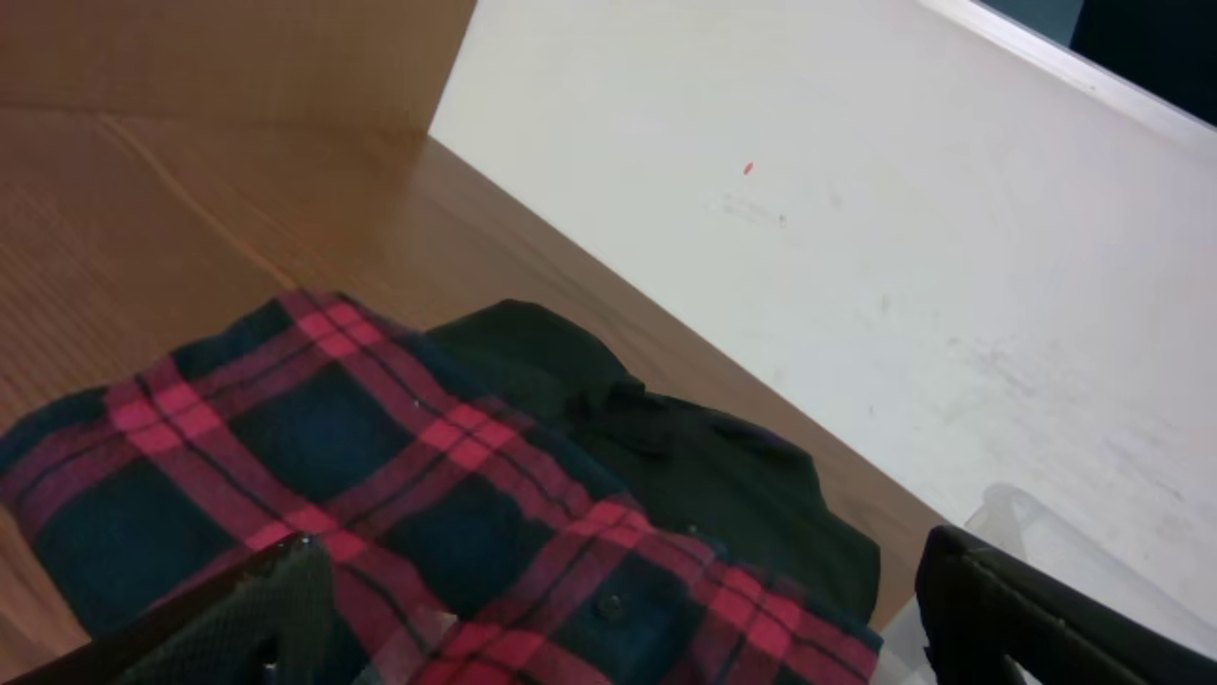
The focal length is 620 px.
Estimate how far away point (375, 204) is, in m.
0.527
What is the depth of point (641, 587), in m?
0.224
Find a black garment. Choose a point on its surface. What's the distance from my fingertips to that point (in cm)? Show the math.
Where the fingertips would meet: at (606, 562), depth: about 9.5 cm
Black garment: at (725, 484), depth: about 39.0 cm
Forward = object depth - fingertip depth = 39.0 - 9.5 = 29.5 cm
Right of the fingertips: about 7.2 cm
Down from the fingertips: about 5.5 cm
Total distance = sqrt(forward^2 + right^2 + down^2) = sqrt(29.5^2 + 7.2^2 + 5.5^2) = 30.9 cm
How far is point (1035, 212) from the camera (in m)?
0.501
